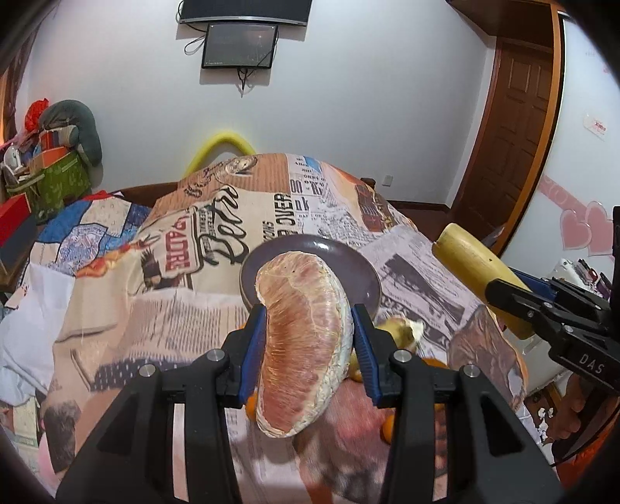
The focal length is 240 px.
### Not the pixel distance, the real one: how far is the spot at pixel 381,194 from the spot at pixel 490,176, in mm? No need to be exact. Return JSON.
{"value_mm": 1071}

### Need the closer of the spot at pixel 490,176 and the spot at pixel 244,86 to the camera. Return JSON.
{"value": "spot at pixel 244,86"}

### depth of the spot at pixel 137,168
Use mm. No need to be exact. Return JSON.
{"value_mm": 1171}

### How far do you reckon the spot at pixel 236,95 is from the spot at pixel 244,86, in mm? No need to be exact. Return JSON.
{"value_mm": 70}

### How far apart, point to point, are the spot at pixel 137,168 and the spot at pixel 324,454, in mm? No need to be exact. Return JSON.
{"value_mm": 1676}

